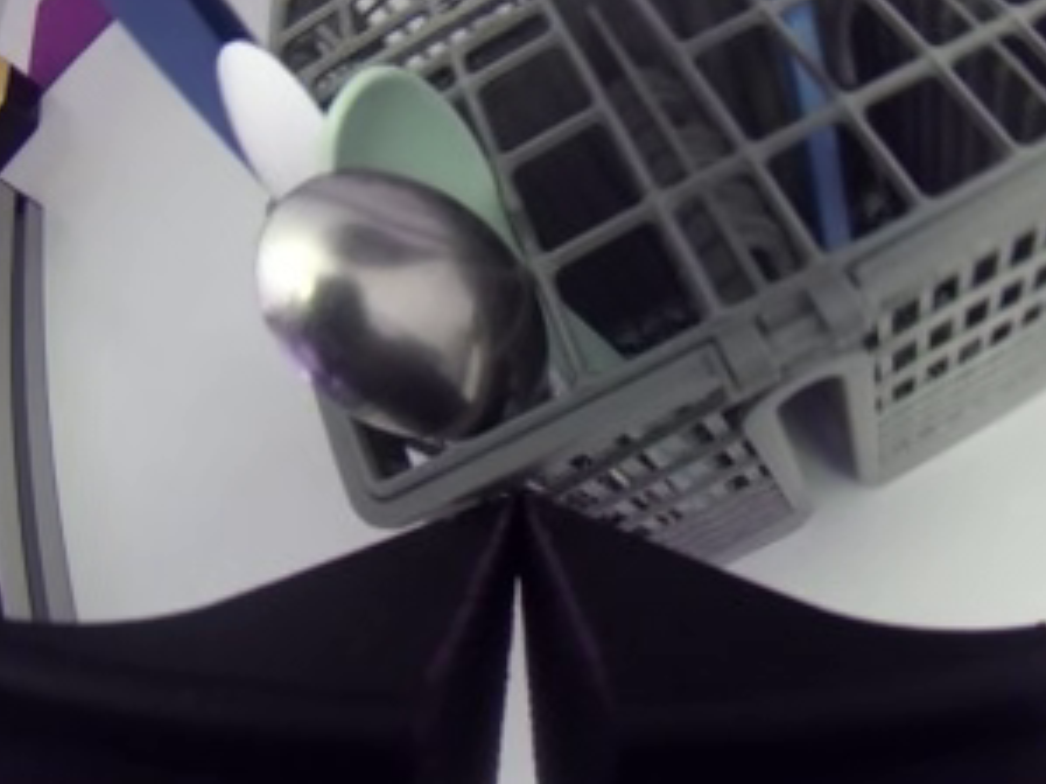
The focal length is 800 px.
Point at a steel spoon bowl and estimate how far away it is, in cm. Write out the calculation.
Location: (393, 285)
Edge pixels: (286, 192), (507, 412)
Size in the image = sqrt((507 - 286)^2 + (412 - 192)^2) = 312 px
True size: about 3.8 cm
Distance from the camera = focal length * true size / size in the image = 800 * 3.8 / 312 = 9.7 cm
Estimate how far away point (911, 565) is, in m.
0.169
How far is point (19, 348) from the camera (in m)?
0.352
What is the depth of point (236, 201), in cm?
34.5
